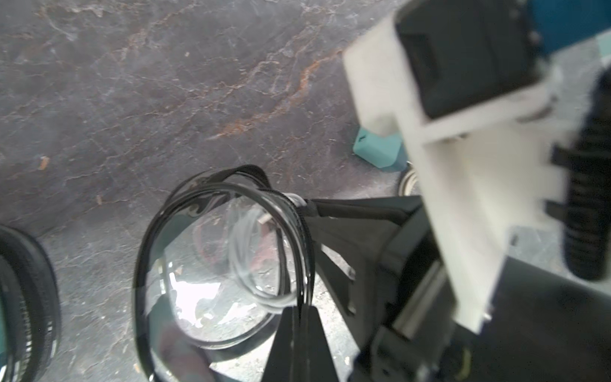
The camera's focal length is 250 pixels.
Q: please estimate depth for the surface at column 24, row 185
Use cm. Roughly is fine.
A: Roughly 16 cm
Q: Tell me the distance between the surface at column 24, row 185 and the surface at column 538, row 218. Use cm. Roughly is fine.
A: Roughly 27 cm
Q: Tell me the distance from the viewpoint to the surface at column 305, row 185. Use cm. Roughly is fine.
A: Roughly 23 cm
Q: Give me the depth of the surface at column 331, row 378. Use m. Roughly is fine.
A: Roughly 0.06 m
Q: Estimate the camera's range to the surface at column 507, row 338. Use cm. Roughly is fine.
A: Roughly 9 cm
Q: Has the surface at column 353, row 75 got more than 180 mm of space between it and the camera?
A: No
